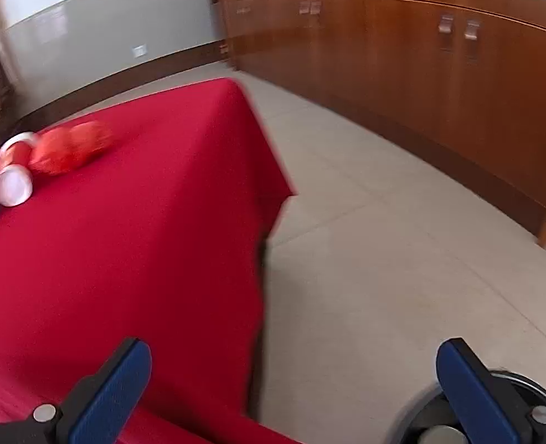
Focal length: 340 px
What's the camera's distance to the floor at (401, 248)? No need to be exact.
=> 81 centimeters.
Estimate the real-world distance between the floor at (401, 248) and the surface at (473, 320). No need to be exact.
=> 26 centimeters.
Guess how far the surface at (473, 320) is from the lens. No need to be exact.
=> 61 centimeters.
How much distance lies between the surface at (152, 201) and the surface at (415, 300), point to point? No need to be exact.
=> 61 centimeters.
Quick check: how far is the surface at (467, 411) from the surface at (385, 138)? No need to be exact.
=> 128 centimeters.
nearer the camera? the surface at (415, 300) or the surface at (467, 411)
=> The surface at (467, 411).
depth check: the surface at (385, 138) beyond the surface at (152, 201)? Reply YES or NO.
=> YES.
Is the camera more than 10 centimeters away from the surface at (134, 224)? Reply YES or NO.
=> YES.
